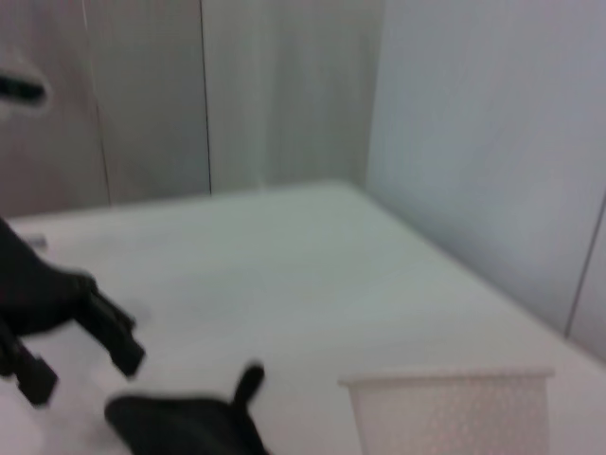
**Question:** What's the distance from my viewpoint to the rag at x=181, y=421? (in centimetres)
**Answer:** 37.7

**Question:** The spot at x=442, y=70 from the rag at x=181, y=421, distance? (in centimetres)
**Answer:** 50.4

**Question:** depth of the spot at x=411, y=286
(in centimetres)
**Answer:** 61.2

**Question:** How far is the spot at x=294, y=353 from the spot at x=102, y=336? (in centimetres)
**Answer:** 17.6

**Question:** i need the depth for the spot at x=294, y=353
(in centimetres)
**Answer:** 49.5

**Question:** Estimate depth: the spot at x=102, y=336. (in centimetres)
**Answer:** 37.4

